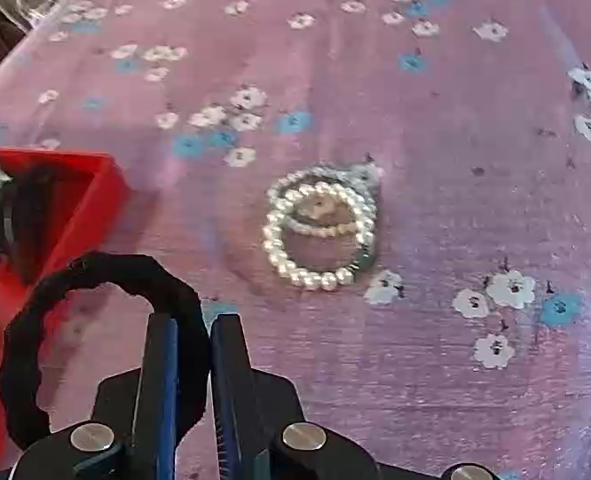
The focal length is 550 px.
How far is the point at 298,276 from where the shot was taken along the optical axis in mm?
306

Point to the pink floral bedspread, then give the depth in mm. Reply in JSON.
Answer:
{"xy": [504, 126], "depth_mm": 340}

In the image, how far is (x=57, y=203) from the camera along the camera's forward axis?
376mm

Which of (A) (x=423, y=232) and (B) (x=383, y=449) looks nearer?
(B) (x=383, y=449)

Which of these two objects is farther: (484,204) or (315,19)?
(315,19)

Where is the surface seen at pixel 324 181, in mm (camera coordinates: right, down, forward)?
(19, -37, 348)

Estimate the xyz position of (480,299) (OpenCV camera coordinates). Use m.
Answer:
(0.099, 0.033, 0.279)

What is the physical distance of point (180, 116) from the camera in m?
0.414

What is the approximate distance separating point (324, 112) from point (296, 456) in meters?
0.329

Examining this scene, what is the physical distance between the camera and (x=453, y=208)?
31.5 cm

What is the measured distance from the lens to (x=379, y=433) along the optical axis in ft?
0.819

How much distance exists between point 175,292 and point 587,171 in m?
0.282

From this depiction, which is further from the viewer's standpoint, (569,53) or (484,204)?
(569,53)

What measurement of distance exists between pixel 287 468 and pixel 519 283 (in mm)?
232

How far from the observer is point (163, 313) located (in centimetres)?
11.8

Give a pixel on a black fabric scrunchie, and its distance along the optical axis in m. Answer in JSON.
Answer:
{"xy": [98, 337], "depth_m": 0.308}

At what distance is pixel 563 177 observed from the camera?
0.307m

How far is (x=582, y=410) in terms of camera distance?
22.9cm

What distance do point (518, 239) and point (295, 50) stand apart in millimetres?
246
